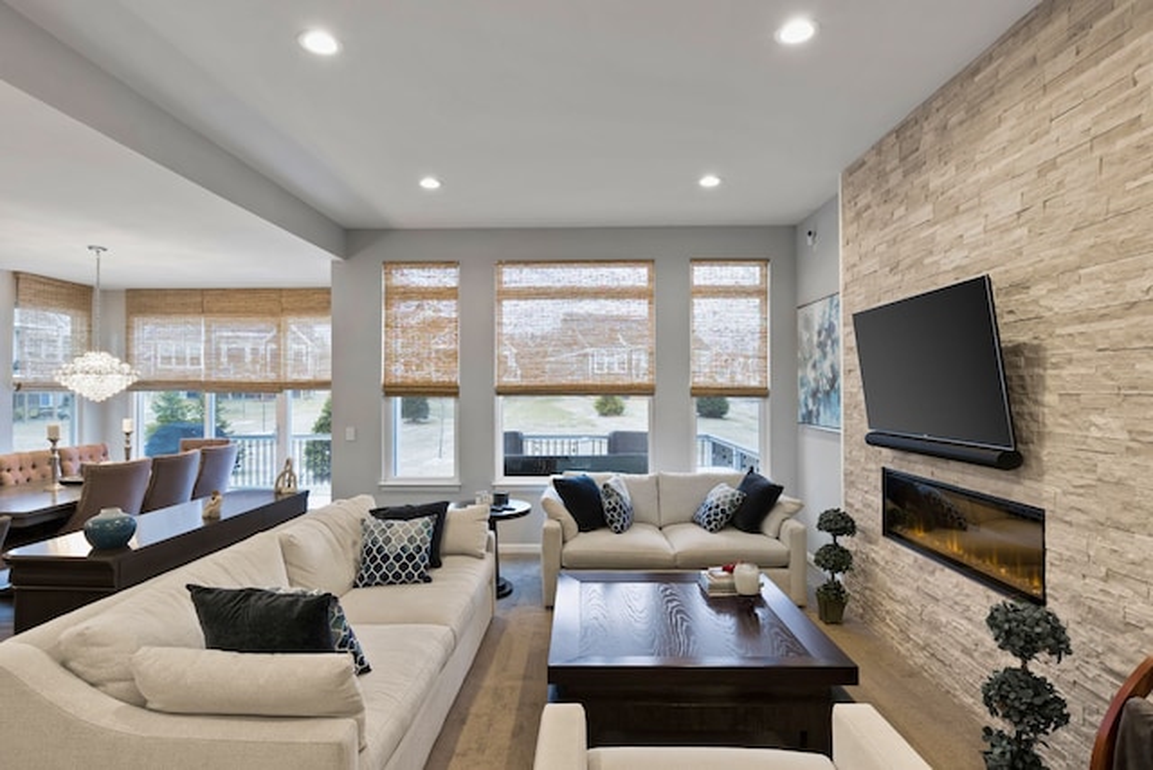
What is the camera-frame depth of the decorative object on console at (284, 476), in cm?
446.9
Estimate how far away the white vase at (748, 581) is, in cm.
320.1
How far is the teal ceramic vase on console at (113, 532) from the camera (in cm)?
273.8
